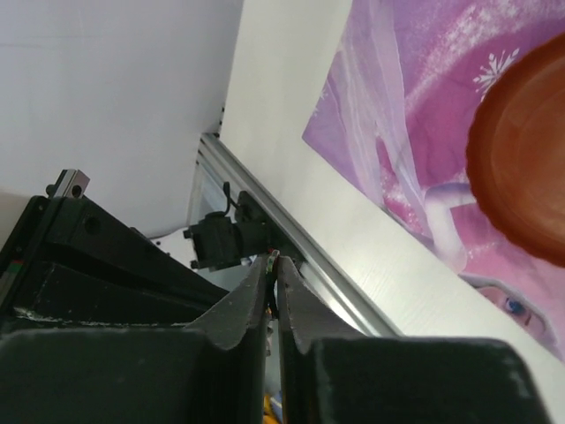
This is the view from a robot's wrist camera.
(1) Tell me which of point (384, 393) and point (343, 292) sits nearer to the lens.
Solution: Point (384, 393), by the look of it.
(2) From this vantage point, how far off is point (257, 49)? Answer in centimetres.
Solution: The camera is 57.0 cm from point (257, 49).
(3) For this image, determine the depth of point (437, 112). Answer in centimetres.
Solution: 33.9 cm from the camera.
(4) If you measured from the camera, would point (326, 128) or point (47, 200) be closer?
Solution: It's point (47, 200).
